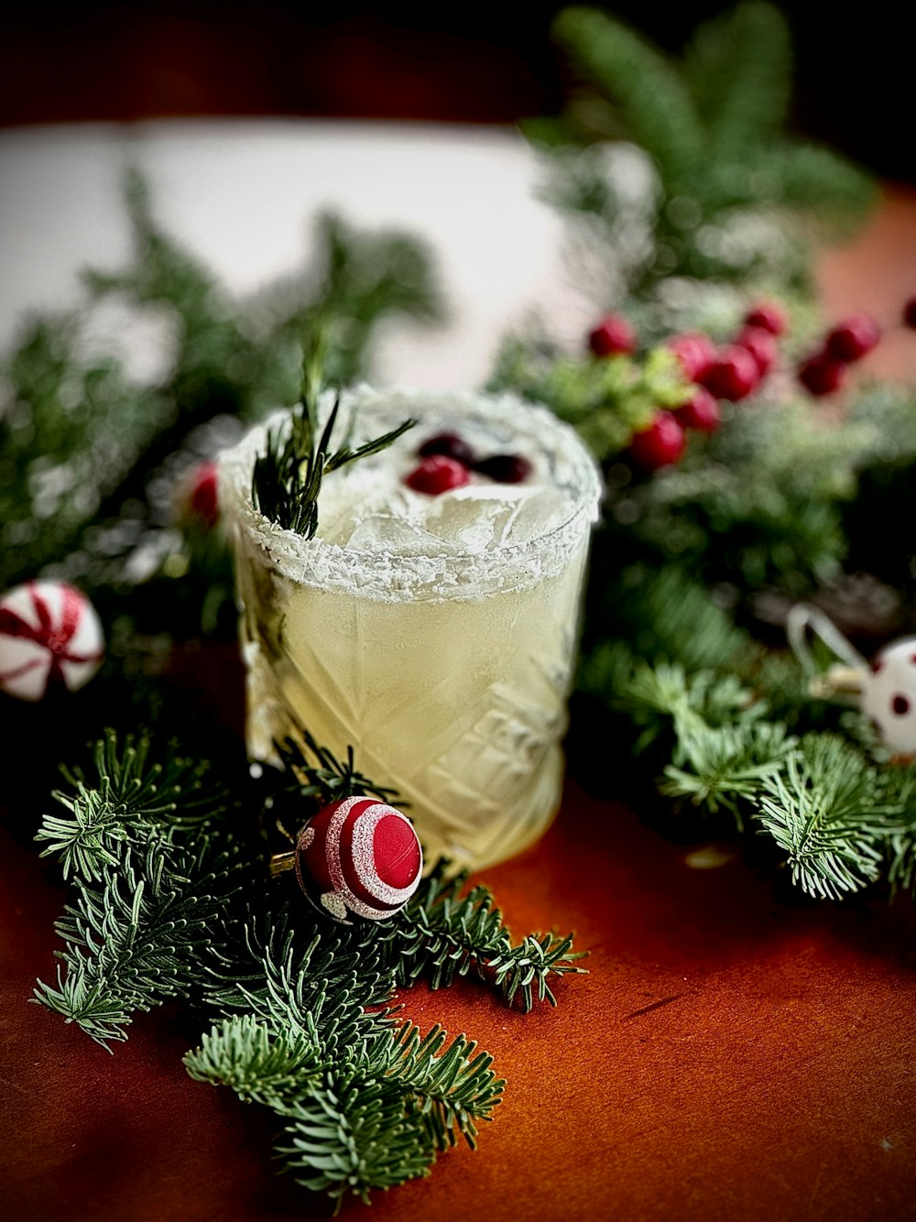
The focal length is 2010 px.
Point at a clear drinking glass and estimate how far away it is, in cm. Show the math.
Pixel: (425, 617)
Opposite edges: (396, 390), (458, 867)
Apparent size = sqrt((458 - 396)^2 + (867 - 390)^2) = 481 px
Physical size: about 11.3 cm
Depth = focal length * physical size / apparent size = 2010 * 11.3 / 481 = 47.2 cm
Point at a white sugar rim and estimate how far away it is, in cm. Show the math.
Pixel: (417, 568)
Opposite edges: (226, 517), (600, 495)
Apparent size = sqrt((600 - 226)^2 + (517 - 495)^2) = 375 px
Physical size: about 8.5 cm
Depth = focal length * physical size / apparent size = 2010 * 8.5 / 375 = 45.6 cm
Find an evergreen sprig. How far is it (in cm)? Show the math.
Pixel: (278, 963)
Opposite edges: (58, 798), (486, 1117)
Apparent size = sqrt((486 - 58)^2 + (1117 - 798)^2) = 534 px
Physical size: about 11.7 cm
Depth = focal length * physical size / apparent size = 2010 * 11.7 / 534 = 44.0 cm
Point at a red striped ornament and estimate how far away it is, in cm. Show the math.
Pixel: (358, 859)
Opposite edges: (296, 853), (421, 866)
Apparent size = sqrt((421 - 296)^2 + (866 - 853)^2) = 126 px
Physical size: about 2.7 cm
Depth = focal length * physical size / apparent size = 2010 * 2.7 / 126 = 43.1 cm
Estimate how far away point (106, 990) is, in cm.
42.3
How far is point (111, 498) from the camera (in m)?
0.581
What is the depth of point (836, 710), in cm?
52.1
